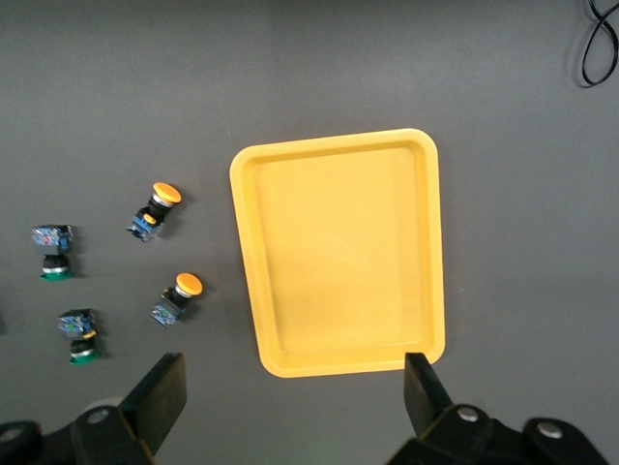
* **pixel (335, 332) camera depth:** 559 mm
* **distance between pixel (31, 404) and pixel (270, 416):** 405 mm
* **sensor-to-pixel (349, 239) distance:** 525 mm
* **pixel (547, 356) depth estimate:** 550 mm
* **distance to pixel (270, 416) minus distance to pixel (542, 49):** 144 mm
